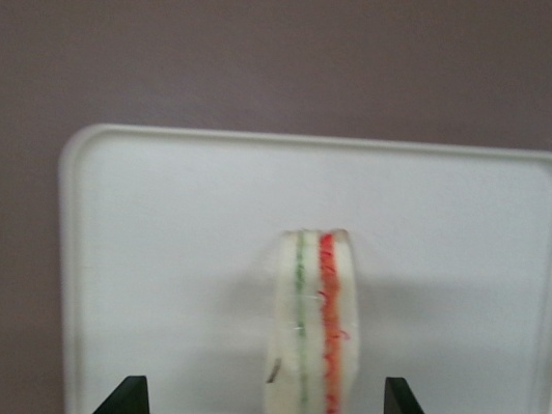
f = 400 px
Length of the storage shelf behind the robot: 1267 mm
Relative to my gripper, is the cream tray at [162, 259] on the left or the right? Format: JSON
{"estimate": "left"}
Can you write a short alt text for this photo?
A gripper's dark fingertips reach toward a layered white, green and red item on a white tray.
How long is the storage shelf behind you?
The storage shelf behind me is 1267 mm long.
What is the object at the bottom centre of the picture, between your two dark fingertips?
It looks like a wrapped sandwich with green and red filling layers.
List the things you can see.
sandwich, white tray, brown surface, two dark gripper fingertips
